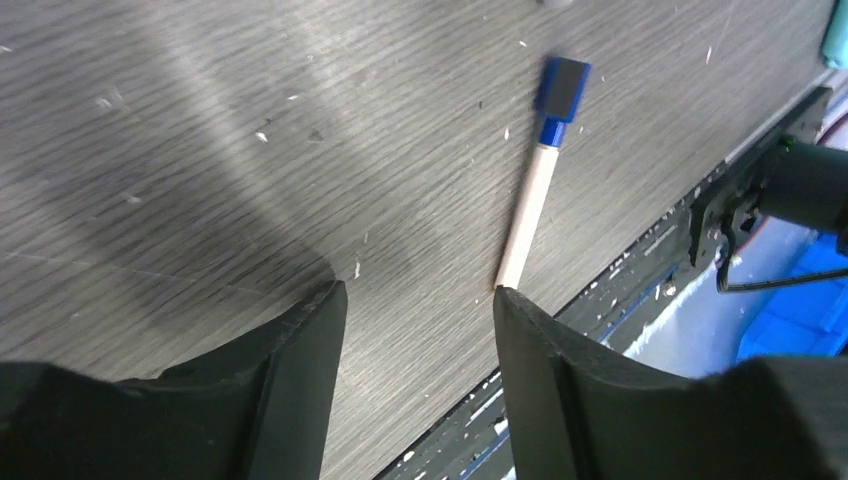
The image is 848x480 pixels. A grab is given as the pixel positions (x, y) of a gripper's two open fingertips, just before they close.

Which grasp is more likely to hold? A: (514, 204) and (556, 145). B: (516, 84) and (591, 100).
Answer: B

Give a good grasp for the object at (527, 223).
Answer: [[510, 174], [558, 174]]

